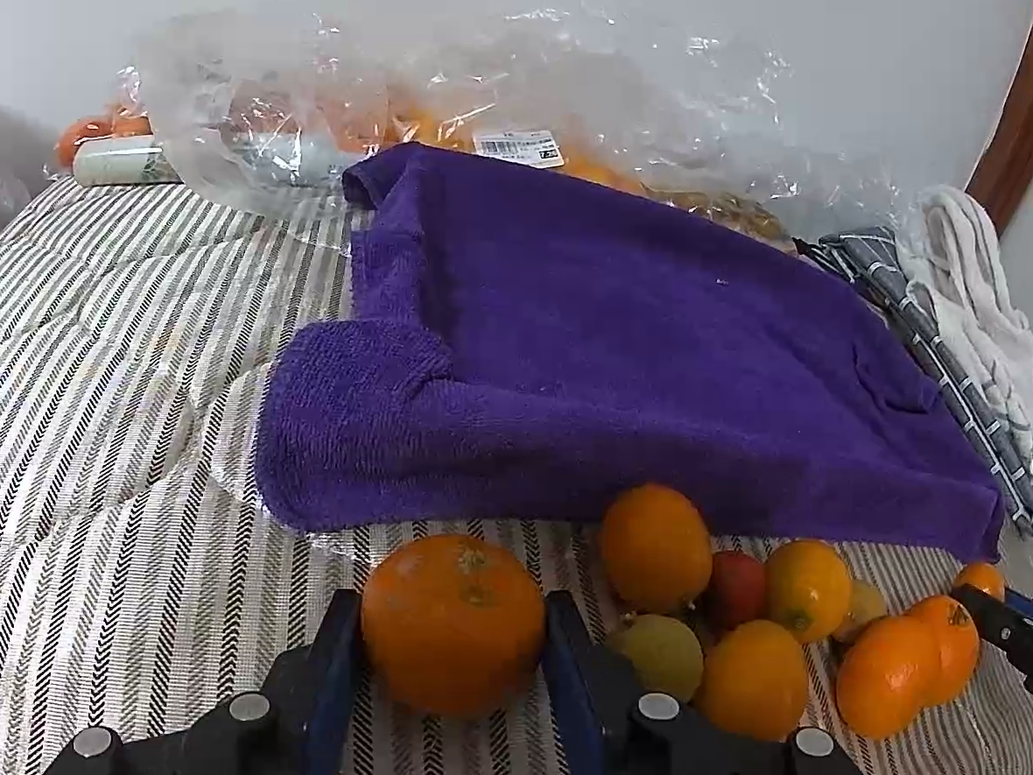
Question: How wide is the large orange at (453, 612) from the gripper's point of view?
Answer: Approx. 3.7 cm

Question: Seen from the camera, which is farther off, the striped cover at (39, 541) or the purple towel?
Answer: The purple towel

